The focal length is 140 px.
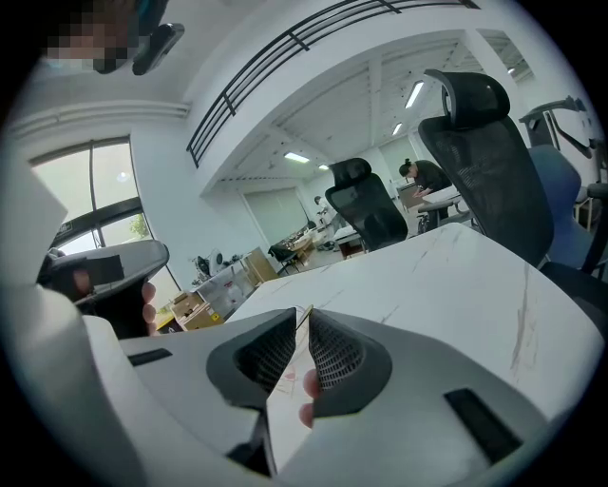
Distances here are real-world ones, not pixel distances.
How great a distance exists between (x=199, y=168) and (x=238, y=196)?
126.5cm

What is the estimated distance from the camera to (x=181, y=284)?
1853mm

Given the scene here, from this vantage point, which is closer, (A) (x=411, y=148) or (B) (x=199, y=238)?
(B) (x=199, y=238)

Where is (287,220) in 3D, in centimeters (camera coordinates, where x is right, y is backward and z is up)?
(-60.7, -500.3, 74.5)

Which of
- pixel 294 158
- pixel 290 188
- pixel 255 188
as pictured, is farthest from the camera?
pixel 290 188

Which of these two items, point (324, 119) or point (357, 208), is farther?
point (324, 119)

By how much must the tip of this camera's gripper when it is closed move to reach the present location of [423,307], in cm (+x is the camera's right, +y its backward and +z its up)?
(17.5, -5.2, -4.1)

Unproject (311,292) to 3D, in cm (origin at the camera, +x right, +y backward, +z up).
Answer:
(1.7, -35.0, -12.9)

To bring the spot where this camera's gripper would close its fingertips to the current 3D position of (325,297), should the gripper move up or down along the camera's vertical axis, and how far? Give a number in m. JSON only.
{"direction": "down", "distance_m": 0.072}

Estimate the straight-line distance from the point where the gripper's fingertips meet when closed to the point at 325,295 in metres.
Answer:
0.222

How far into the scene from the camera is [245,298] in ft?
6.932

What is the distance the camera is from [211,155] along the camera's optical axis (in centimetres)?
200.1

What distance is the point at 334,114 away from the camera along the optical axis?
2.306 meters

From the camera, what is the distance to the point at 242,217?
336.3cm

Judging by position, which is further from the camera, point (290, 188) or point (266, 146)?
point (290, 188)

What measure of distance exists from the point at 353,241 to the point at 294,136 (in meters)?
2.427

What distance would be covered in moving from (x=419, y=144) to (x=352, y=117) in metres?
3.835

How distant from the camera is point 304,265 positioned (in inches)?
134.19

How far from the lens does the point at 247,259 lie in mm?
2428

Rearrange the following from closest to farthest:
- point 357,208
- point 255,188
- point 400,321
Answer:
point 400,321 → point 357,208 → point 255,188

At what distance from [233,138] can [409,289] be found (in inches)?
100.18

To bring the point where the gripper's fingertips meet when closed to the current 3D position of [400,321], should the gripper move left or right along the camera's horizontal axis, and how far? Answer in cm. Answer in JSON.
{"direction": "right", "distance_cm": 14.0}

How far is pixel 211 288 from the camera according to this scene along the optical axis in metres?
2.019

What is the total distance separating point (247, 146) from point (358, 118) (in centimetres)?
268.6

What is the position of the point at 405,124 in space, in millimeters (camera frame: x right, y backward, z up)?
(3460, -3487, 4030)

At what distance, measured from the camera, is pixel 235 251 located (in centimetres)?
290.3

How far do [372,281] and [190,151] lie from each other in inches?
158.80
